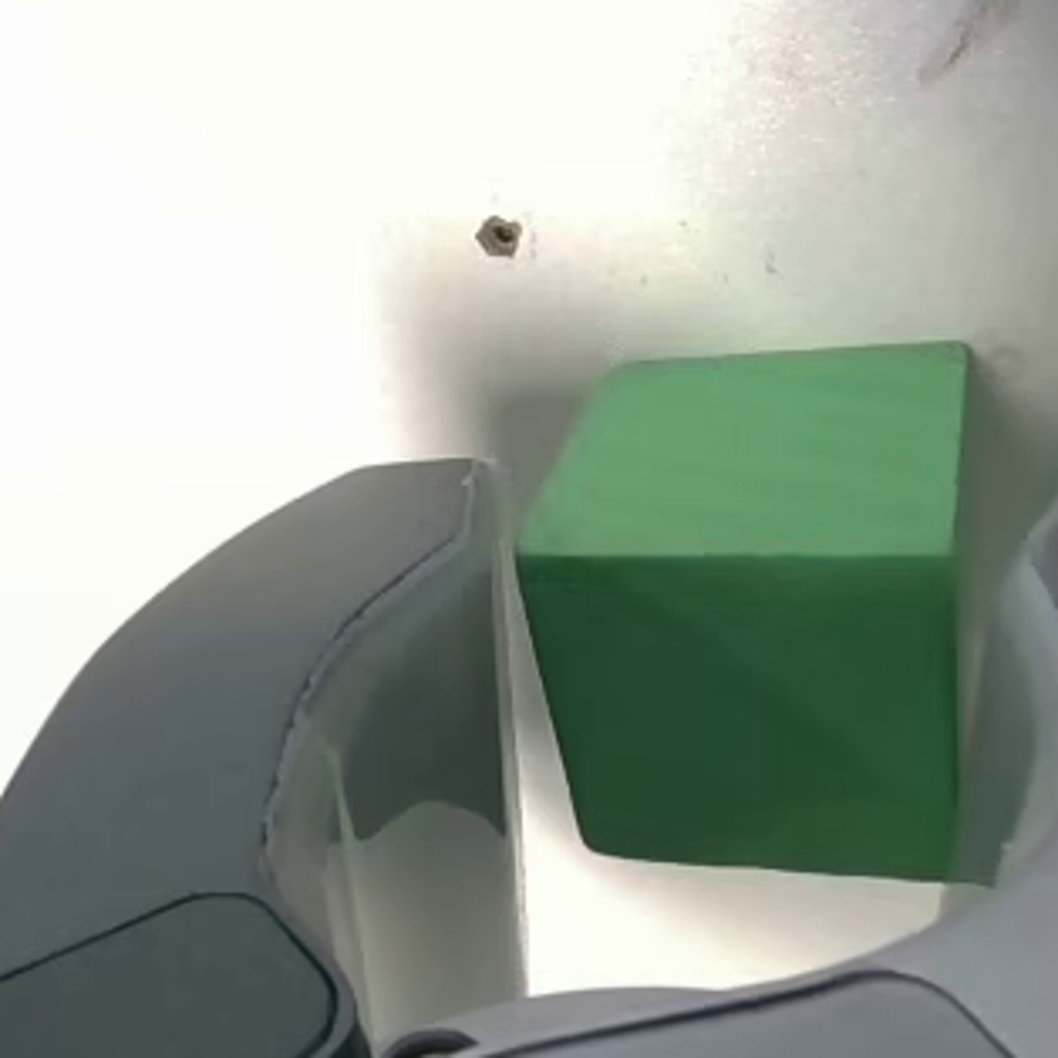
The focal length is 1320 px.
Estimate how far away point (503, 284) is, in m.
0.152
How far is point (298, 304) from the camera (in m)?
0.162
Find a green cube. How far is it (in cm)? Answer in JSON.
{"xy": [759, 611], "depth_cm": 11.3}
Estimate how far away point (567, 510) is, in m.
0.123
